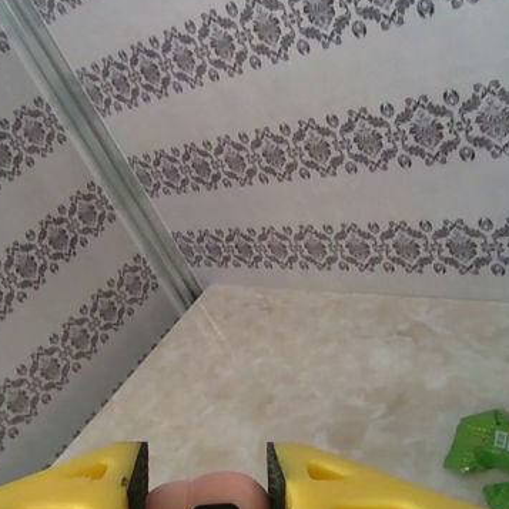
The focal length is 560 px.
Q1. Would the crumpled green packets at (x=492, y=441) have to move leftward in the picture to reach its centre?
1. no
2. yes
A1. 2. yes

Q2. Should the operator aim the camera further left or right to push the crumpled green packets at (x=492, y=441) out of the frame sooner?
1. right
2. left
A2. 2. left

